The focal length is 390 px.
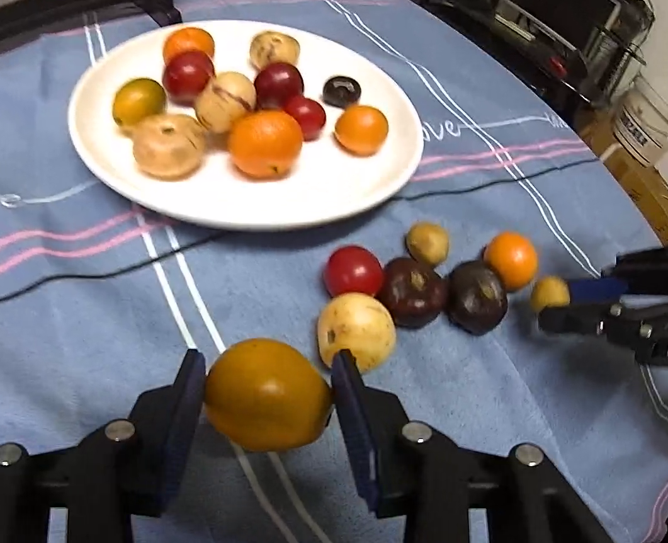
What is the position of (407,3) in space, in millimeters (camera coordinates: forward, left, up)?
(524, -143, 437)

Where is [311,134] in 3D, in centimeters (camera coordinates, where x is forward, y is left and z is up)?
(26.2, 1.4, 9.7)

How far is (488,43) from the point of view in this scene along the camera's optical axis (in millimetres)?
967

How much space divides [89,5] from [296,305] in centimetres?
40.9

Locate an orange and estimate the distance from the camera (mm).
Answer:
(510, 258), 234 mm

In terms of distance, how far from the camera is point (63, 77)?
0.255 m

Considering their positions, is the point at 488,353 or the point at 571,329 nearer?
the point at 571,329

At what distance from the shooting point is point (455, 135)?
33.5 centimetres

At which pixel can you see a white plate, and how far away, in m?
(255, 200), 0.227 m

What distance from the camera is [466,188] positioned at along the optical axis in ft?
0.976

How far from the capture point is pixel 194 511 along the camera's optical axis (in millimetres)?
134

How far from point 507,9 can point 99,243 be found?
5.641 feet

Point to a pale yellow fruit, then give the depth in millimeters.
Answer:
[356, 329], 172 millimeters

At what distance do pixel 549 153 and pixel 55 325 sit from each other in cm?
46.8

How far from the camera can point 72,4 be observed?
0.277 m

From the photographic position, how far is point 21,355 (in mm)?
141

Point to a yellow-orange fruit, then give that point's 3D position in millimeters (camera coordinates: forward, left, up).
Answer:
(267, 395), at (106, 18, -36)

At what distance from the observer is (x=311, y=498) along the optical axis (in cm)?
15.2

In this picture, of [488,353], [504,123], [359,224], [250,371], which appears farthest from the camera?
[504,123]

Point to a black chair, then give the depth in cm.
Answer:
(16, 5), 23.0 cm

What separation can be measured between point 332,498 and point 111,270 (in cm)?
16.2
